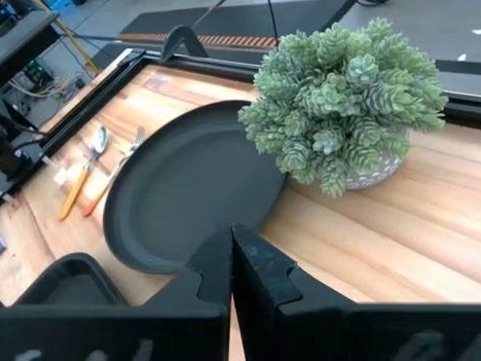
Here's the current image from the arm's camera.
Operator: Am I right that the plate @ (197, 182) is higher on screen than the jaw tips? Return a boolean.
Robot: True.
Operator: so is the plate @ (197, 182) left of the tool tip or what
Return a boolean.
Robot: True
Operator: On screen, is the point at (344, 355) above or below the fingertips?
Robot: In the frame, the point at (344, 355) is below the fingertips.
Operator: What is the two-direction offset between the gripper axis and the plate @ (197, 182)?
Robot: Go 15 mm left and 98 mm down.
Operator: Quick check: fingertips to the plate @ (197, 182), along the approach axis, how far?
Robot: 301 mm along the approach axis.
